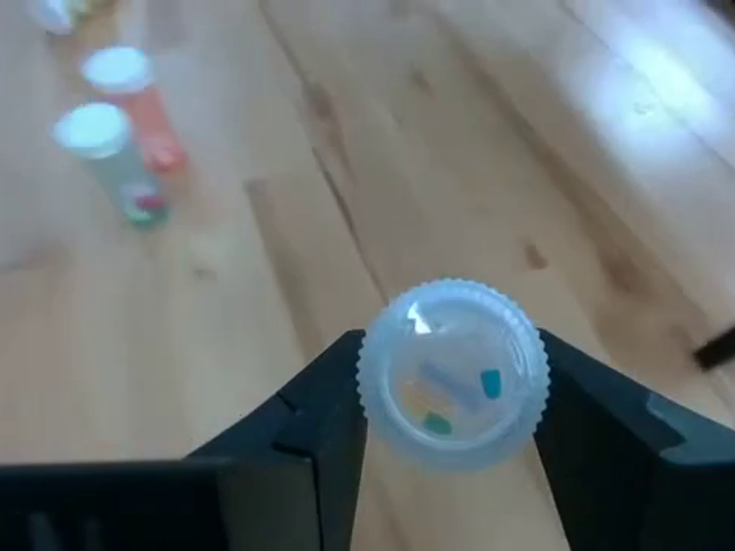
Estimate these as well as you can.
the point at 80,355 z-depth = 0.232 metres
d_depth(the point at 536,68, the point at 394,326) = 0.241 metres
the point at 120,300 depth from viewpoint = 0.246 metres
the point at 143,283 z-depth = 0.250 metres
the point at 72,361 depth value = 0.231 metres
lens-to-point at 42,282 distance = 0.251 metres
